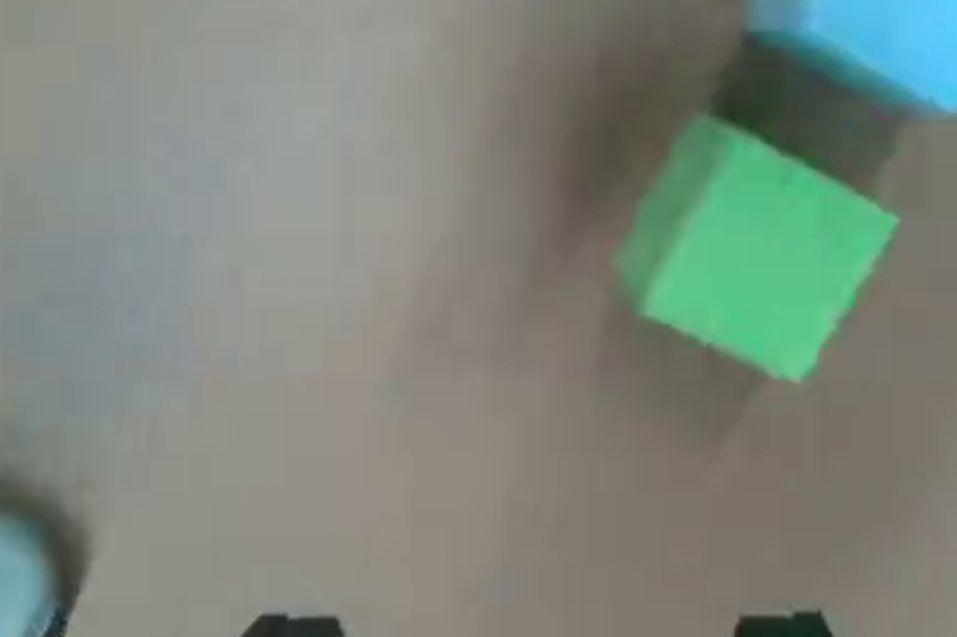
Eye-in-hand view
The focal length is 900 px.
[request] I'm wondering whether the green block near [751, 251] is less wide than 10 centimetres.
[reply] Yes
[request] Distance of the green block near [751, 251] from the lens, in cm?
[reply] Approximately 27.8 centimetres
